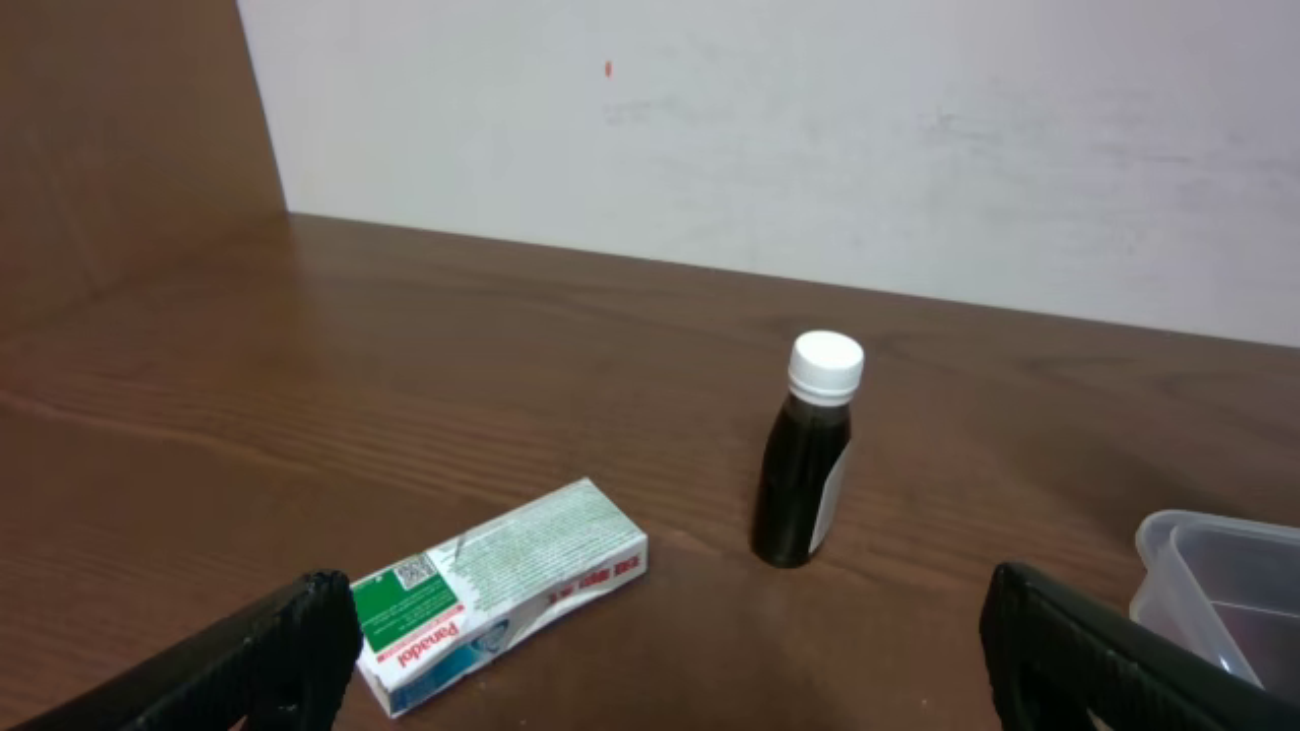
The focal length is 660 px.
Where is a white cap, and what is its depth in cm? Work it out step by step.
Position in the image: (827, 352)
Edge pixels: (825, 331), (825, 405)
Size in pixels = 405 - 331 = 74 px
Actual size ≈ 3.1 cm
Distance = focal length · actual size / size in pixels = 660 · 3.1 / 74 = 27.6 cm
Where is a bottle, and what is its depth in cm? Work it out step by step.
Position in the image: (805, 453)
Edge pixels: (769, 441), (843, 457)
Size in pixels = √((843 - 769)² + (457 - 441)²) = 76 px
Actual size ≈ 3.2 cm
Distance = focal length · actual size / size in pixels = 660 · 3.2 / 76 = 27.8 cm
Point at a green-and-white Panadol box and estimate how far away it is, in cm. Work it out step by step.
Position in the image: (458, 602)
Edge pixels: (463, 535), (523, 639)
Size in pixels = √((523 - 463)² + (639 - 535)²) = 120 px
Actual size ≈ 5.0 cm
Distance = focal length · actual size / size in pixels = 660 · 5.0 / 120 = 27.5 cm
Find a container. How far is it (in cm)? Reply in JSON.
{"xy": [1244, 577], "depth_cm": 21.8}
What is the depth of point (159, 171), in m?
0.560
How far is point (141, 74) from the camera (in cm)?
53.0
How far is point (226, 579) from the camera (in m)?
0.297
